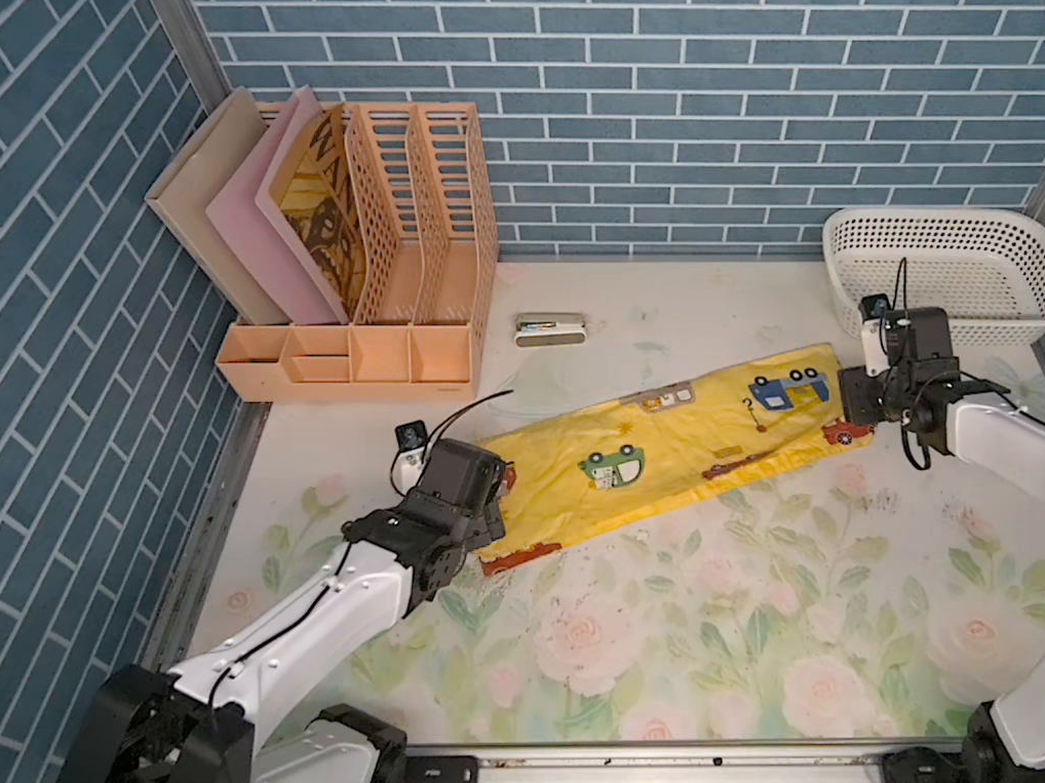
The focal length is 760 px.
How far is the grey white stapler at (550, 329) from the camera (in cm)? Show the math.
Endpoints: (511, 329), (588, 329)
Real span ≈ 11.3 cm
Span in pixels = 588 − 511 = 77 px
Depth = focal length × real span / span in pixels = 760 × 11.3 / 77 = 111.5 cm
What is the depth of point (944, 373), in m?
0.764
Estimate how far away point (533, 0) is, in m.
0.936
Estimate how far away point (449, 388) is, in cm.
102.9
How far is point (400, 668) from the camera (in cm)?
83.6
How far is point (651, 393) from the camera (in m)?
1.051
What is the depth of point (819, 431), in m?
1.012
